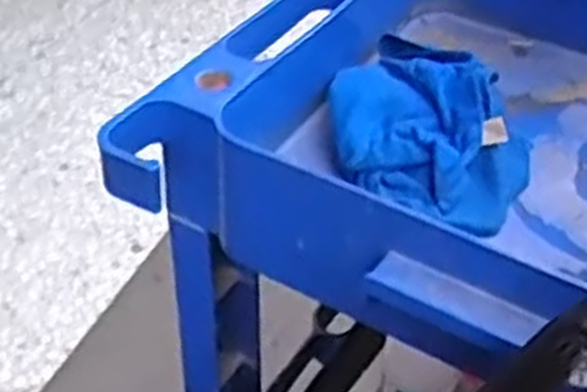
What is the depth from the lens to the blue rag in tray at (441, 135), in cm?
65.8
